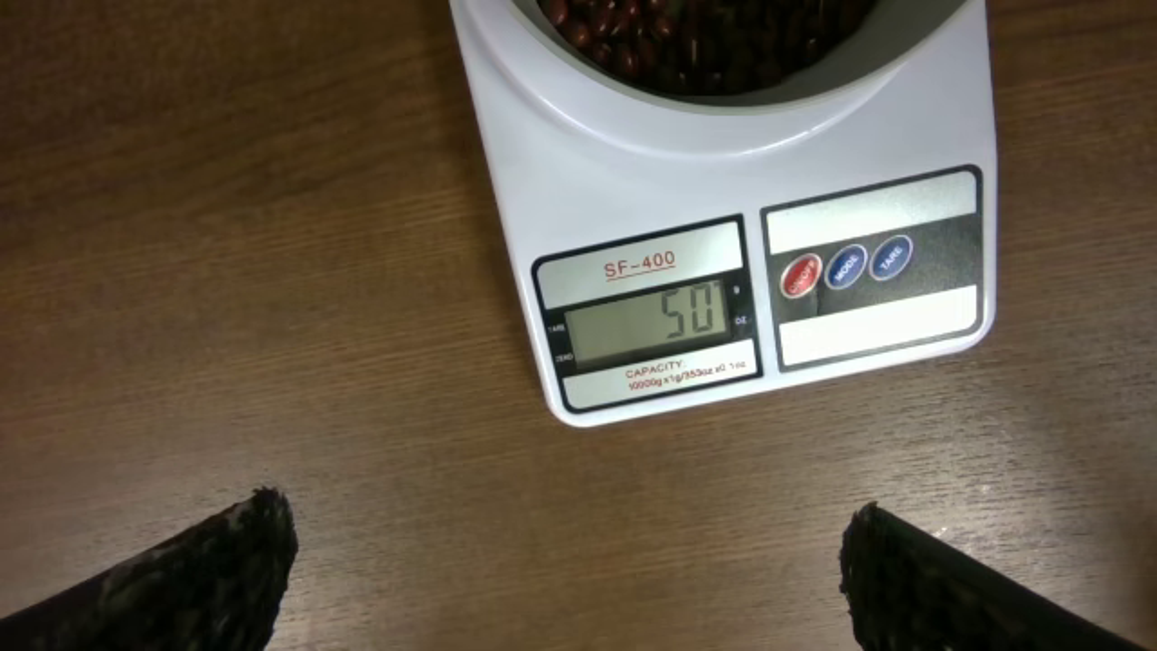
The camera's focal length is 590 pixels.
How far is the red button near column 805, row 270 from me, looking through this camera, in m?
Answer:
Roughly 0.188 m.
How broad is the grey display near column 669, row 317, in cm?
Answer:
1.8 cm wide.
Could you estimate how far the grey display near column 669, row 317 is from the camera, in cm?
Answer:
Approximately 19.3 cm.
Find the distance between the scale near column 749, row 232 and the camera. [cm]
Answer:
Roughly 18.5 cm.
